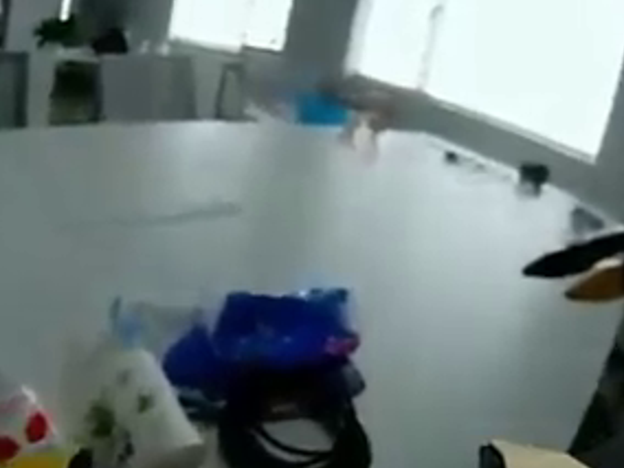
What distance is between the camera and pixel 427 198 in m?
1.054

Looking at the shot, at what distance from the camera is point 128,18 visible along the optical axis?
4.759 meters

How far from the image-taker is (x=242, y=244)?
24.44 inches

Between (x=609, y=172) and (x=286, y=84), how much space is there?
66.82 inches

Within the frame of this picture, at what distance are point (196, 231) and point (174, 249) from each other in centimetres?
6.6

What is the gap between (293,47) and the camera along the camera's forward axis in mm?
3274

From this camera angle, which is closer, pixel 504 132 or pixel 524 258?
pixel 524 258

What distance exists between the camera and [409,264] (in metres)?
0.687

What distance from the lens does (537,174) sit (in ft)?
5.426

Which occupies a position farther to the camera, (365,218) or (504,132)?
(504,132)

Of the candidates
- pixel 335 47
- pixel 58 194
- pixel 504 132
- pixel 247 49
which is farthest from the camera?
pixel 335 47

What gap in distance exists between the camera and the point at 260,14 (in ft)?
11.351

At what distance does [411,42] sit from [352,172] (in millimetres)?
1993

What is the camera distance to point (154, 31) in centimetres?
446.4

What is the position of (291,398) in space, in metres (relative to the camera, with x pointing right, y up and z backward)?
(-0.015, -0.130, -0.354)

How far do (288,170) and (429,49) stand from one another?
81.27 inches

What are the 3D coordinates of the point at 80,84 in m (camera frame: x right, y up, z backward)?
(-2.420, 1.622, -4.343)

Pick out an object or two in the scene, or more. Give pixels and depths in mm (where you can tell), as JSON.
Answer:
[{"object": "black cable", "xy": [295, 444]}, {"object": "white paper cup", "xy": [141, 429], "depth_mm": 238}]
